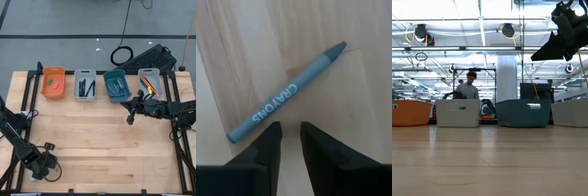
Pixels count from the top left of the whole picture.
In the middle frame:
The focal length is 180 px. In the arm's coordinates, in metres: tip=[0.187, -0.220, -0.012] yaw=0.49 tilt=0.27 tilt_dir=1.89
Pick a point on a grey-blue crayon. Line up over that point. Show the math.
Grey-blue crayon: at (287, 93)
Where the gripper would land: (291, 130)
Offset right in the picture ≈ -0.004 m
Offset up in the picture ≈ 0.024 m
Picture right, in the arm's axes = (cos(yaw), sin(yaw)) = (cos(0.49), sin(0.49)) = (0.882, 0.471)
Picture up, in the arm's axes = (-sin(yaw), cos(yaw)) = (-0.471, 0.882)
Move = offset right * picture right + offset up * picture up = -0.004 * (0.882, 0.471) + 0.024 * (-0.471, 0.882) = (-0.015, 0.019) m
Goal = tip + move = (0.187, -0.220) + (-0.015, 0.019) = (0.172, -0.201) m
Length of the move = sqrt((-0.015)^2 + 0.019^2) = 0.024 m
Lined up to begin with (within 0.02 m)? 0.024 >= 0.02, so no
